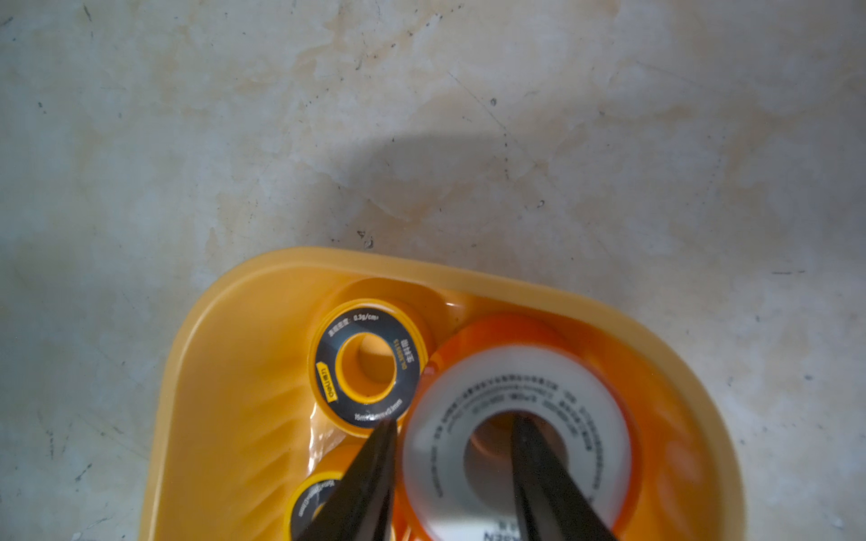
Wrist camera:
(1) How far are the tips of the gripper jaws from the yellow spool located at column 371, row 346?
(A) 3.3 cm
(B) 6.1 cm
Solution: B
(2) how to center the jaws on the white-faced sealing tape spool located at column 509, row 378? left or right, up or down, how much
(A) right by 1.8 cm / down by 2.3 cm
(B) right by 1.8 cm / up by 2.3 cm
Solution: B
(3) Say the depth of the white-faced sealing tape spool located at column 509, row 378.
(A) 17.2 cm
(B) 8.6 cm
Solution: B
